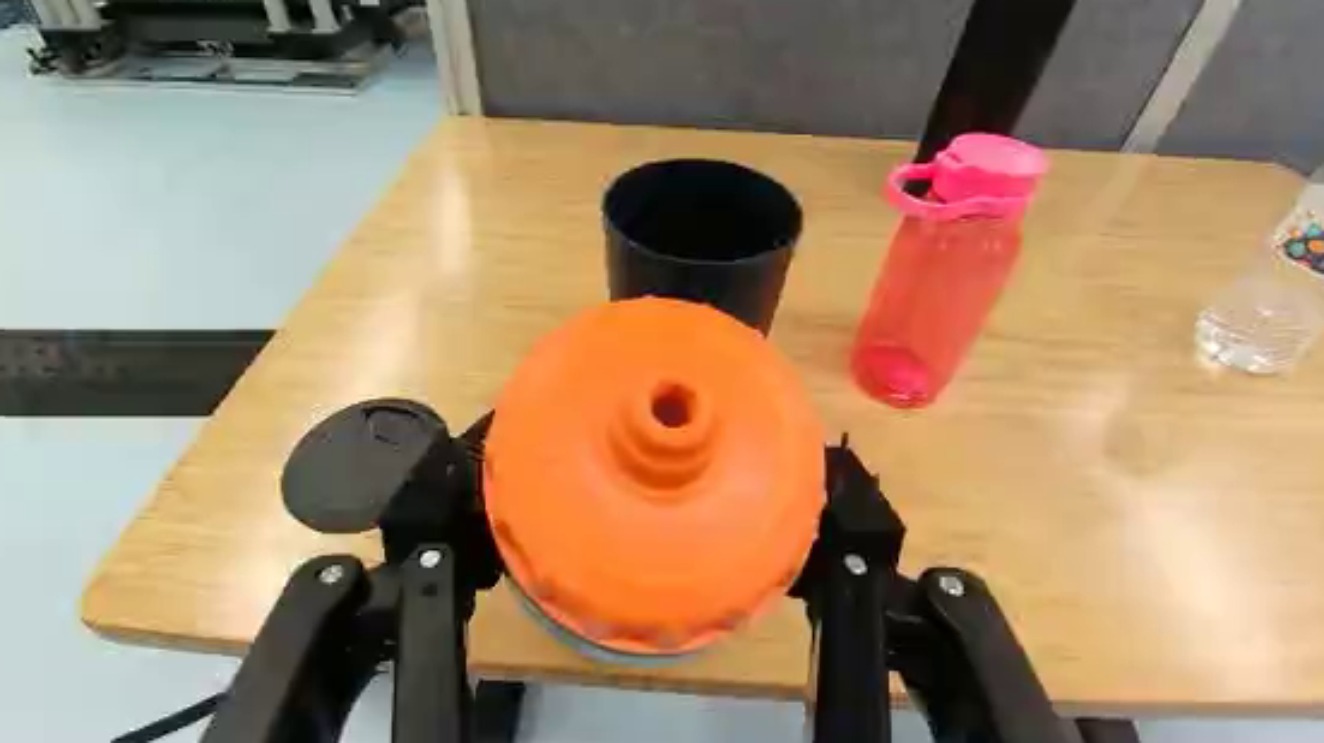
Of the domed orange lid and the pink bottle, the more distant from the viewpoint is the pink bottle.
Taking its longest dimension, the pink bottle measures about 175 millimetres.
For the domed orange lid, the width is 68 millimetres.
